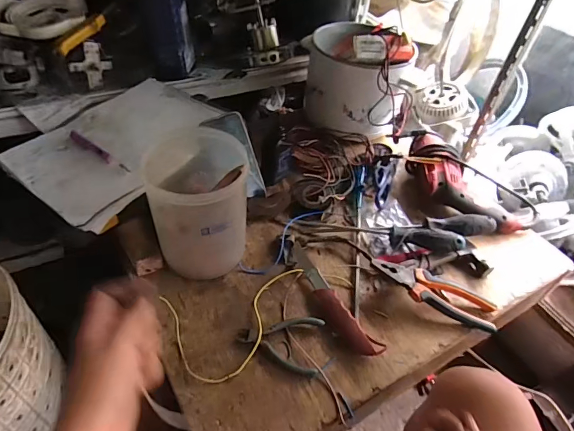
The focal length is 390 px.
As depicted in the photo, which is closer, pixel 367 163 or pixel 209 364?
pixel 209 364

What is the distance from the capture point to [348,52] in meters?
0.744

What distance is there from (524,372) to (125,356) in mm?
815

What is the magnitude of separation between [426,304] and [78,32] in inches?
28.66

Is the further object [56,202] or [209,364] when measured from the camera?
[56,202]

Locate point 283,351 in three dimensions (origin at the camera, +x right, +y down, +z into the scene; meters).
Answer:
(-0.004, 0.177, 0.513)

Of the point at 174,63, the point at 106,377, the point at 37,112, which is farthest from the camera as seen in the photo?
the point at 174,63

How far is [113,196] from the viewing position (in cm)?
56.3

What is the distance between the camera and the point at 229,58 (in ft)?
2.914

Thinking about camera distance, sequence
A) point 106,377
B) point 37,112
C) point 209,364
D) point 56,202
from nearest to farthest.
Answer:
point 106,377 → point 209,364 → point 56,202 → point 37,112

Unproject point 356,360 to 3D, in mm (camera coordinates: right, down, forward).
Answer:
(90, 189, 514)

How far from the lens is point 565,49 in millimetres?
992

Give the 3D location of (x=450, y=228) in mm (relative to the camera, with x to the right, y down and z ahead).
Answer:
(265, 21, 638)

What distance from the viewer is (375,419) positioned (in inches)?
30.40

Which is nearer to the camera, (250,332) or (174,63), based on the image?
(250,332)

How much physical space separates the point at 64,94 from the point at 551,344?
104.1cm

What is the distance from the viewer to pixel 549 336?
0.754 m

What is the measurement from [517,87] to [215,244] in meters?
0.921

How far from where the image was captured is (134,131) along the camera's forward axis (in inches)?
25.35

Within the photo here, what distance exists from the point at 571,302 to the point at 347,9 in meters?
0.787

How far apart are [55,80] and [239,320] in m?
0.568

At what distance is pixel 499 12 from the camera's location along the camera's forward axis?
1046 mm

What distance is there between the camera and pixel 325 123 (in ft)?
2.712
